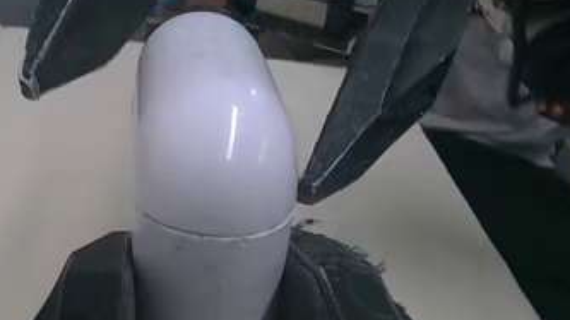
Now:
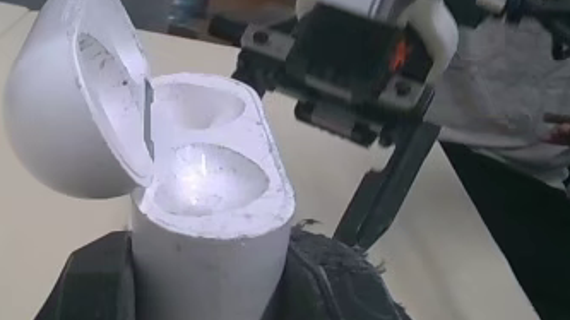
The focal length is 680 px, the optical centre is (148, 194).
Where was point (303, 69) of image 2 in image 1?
moved
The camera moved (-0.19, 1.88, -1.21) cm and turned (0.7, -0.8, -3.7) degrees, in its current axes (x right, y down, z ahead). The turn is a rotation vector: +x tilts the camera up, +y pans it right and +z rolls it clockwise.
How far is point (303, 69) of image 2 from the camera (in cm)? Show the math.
Match in image 1: it moved, so can't triangulate
Depth ≈ 25.2 cm
